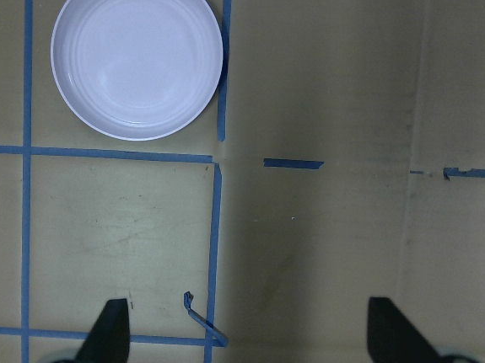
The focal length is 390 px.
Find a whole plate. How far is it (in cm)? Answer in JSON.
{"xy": [137, 47], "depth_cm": 46.9}
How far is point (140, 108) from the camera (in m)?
0.476
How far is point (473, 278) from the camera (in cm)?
49.9
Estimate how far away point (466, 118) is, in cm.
48.0
